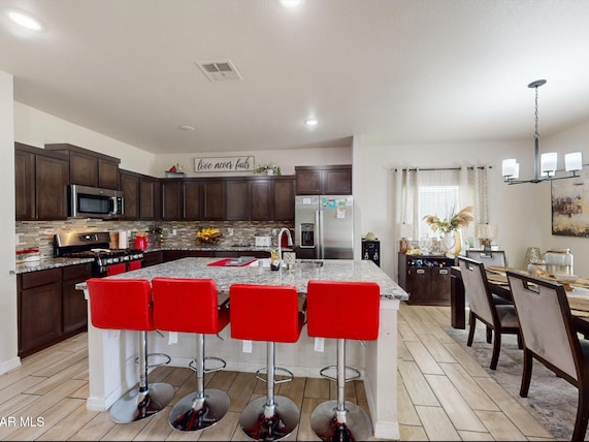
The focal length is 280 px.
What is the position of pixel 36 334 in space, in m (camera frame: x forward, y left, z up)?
(2.83, 2.52, -1.11)

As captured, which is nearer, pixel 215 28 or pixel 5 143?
pixel 215 28

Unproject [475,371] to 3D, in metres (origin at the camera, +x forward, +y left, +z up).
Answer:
(2.42, -1.59, -1.32)

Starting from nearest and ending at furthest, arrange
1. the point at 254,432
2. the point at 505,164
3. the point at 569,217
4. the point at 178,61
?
the point at 254,432
the point at 178,61
the point at 505,164
the point at 569,217

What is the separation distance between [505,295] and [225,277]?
7.68ft

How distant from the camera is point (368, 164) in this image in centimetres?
503

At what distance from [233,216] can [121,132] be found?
209cm

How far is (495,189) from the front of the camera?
4.68 m

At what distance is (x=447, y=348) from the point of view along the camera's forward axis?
2867 mm

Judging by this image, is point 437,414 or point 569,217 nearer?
point 437,414

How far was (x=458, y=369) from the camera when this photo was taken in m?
2.46

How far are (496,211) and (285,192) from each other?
363 cm

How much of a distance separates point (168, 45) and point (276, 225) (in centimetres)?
345

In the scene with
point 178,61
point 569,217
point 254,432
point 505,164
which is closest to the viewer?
point 254,432

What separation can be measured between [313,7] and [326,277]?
178 centimetres

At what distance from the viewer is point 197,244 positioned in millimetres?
5387

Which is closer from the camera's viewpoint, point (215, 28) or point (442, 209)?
point (215, 28)

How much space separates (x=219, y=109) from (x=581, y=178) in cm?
495

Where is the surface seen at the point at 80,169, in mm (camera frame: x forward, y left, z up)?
(3501, 2600, 622)

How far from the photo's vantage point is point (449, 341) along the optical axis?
3.04 m

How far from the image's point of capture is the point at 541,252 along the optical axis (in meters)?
4.48

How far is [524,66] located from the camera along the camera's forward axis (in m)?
2.34

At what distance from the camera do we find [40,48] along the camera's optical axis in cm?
219
